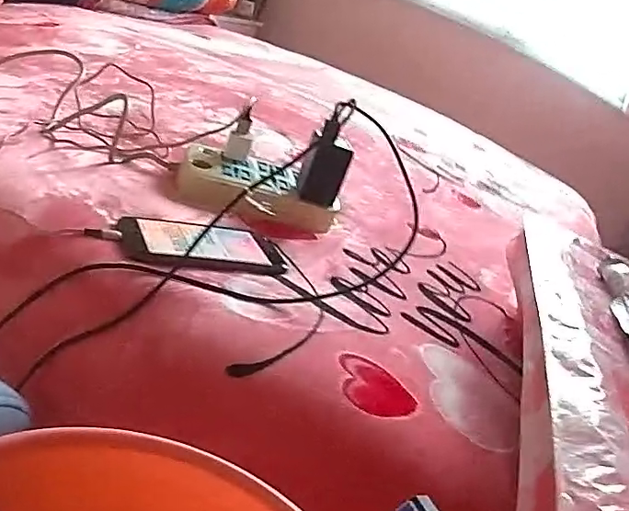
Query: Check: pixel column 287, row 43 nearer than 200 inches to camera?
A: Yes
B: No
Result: A: Yes
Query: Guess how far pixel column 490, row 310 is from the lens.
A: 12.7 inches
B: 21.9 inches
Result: B: 21.9 inches
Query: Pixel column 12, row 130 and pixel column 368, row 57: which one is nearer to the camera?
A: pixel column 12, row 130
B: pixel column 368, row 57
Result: A: pixel column 12, row 130
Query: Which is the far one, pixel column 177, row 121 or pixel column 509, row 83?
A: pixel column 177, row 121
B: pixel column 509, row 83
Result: B: pixel column 509, row 83
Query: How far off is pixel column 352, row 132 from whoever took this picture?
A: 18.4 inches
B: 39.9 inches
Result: B: 39.9 inches
